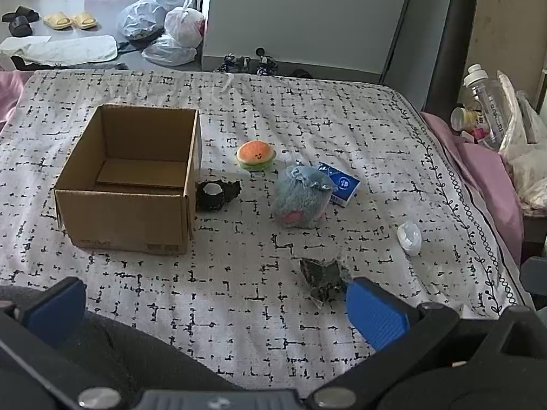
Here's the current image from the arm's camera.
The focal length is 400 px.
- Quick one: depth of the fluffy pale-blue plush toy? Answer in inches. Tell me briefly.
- Depth: 19.5 inches.
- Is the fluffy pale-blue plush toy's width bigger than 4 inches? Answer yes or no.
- No
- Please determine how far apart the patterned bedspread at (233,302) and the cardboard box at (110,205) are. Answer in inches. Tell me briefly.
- Roughly 6.9 inches in a straight line.
